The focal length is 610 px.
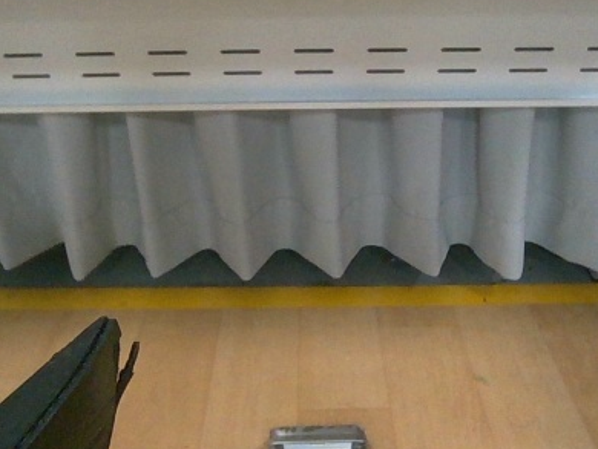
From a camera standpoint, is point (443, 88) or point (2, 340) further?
point (2, 340)

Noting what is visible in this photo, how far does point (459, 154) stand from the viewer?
2.858ft

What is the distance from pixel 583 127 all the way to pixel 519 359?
32.9 centimetres

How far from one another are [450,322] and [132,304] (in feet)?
1.598

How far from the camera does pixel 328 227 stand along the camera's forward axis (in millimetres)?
904

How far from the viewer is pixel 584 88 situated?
0.755 meters

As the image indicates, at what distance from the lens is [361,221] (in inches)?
36.48

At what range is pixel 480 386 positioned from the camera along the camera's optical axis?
0.825 meters

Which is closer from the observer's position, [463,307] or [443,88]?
[443,88]

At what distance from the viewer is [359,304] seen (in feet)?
3.144

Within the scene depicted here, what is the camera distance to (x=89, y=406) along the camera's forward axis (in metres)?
0.087

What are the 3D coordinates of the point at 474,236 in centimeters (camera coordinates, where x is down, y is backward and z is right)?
(1.8, -94.0, 26.9)

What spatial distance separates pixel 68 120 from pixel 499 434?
0.685 m

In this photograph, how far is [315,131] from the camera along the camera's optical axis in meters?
0.799

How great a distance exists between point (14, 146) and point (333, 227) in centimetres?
47.0

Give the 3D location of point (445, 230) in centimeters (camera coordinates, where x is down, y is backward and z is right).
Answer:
(0.8, -93.9, 22.4)

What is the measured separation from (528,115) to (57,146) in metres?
0.635

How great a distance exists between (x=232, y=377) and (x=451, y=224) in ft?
1.286

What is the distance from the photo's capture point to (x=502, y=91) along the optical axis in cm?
75.0

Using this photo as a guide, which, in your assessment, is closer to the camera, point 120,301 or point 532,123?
point 532,123

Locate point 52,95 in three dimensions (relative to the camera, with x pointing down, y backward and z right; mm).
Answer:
(-168, -780, -320)
